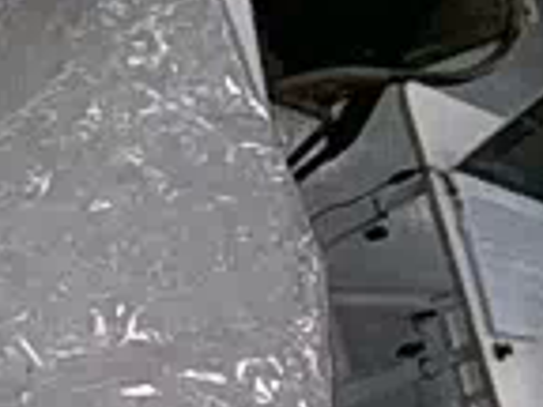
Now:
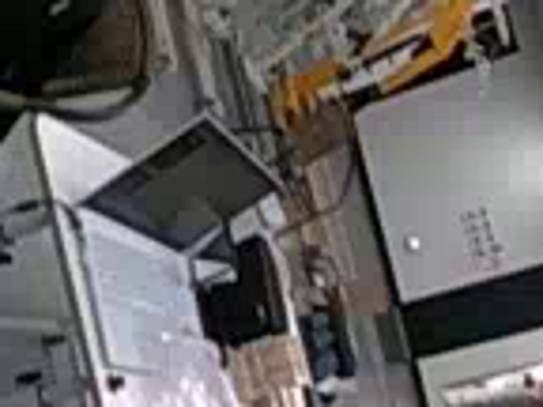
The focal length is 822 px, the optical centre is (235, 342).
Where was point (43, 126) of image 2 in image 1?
[412, 94]
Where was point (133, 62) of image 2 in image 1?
[499, 14]
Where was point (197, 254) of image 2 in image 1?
out of view
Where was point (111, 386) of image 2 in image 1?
[498, 355]
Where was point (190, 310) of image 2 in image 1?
out of view
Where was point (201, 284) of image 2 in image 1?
out of view
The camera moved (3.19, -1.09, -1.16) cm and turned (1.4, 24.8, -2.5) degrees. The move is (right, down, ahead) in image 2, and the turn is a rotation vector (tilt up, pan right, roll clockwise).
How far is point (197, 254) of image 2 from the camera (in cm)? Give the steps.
In image 1: out of view, so can't triangulate
Depth ~ 154.5 cm
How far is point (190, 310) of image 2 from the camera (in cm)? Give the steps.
In image 1: out of view, so can't triangulate
Depth ~ 148.9 cm
